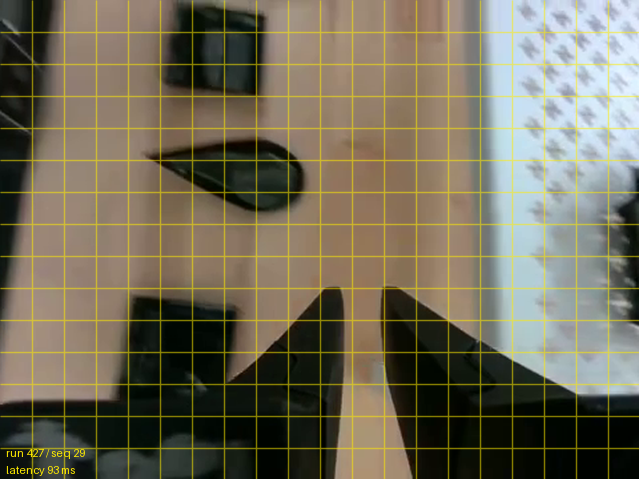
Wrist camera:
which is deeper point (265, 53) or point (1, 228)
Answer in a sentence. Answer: Between point (265, 53) and point (1, 228), the one lying at greater depth is point (265, 53).
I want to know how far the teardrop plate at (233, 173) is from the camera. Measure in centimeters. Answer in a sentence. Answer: The depth of the teardrop plate at (233, 173) is 27.6 cm.
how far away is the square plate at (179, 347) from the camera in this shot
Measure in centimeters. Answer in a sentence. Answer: As far as I can tell, the square plate at (179, 347) is 25.3 cm from the camera.
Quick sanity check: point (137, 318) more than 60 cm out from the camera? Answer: no
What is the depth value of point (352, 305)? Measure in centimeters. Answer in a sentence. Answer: Point (352, 305) lies at roughly 29.1 cm from the camera.
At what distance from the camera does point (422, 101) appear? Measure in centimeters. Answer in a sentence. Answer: Point (422, 101) sits 32.4 cm from the camera.
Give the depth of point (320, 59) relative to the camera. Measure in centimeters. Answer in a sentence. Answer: Along the camera's viewing axis, point (320, 59) is 31.3 cm out.
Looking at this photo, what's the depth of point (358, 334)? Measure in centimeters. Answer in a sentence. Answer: The camera sees point (358, 334) at a depth of 28.9 cm.
